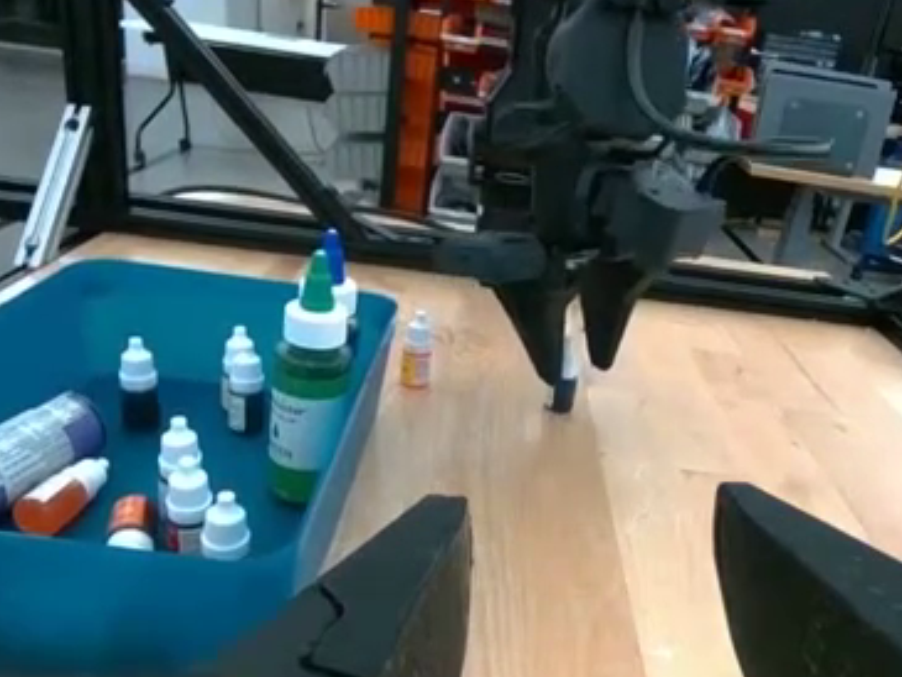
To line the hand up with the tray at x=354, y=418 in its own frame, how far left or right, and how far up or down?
left: 0.081 metres / down: 0.081 metres
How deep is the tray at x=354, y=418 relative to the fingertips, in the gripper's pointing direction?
0.218 metres
